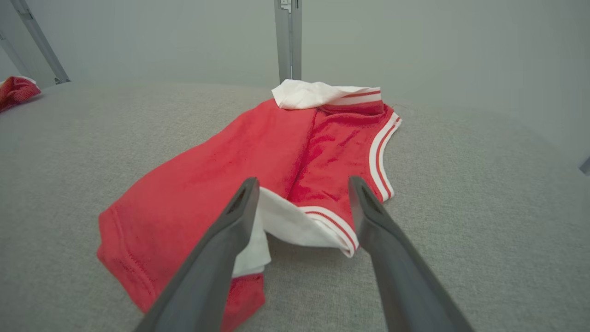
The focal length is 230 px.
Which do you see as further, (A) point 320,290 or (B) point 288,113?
(B) point 288,113

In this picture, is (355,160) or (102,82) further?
(102,82)

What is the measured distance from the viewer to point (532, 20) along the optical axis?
0.44 m

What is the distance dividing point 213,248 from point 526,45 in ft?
2.40

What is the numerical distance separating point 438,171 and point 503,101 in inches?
20.40

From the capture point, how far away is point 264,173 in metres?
0.22

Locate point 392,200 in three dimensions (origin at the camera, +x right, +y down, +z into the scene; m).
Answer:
(0.091, 0.033, 0.210)

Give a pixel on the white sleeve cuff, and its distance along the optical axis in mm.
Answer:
[299, 225], 155 mm

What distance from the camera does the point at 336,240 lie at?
0.16 m

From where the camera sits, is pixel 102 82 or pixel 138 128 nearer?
pixel 138 128

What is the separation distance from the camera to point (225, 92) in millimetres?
395

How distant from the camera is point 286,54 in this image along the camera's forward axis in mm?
627

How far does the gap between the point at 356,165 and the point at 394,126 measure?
103mm

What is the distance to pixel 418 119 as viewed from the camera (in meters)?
0.33

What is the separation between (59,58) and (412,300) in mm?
1289

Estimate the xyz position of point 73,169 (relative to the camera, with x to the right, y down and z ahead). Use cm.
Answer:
(-25.5, 0.6, 25.3)

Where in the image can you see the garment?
(221, 170)

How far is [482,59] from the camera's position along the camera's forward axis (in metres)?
0.51

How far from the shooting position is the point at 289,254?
17.5 cm
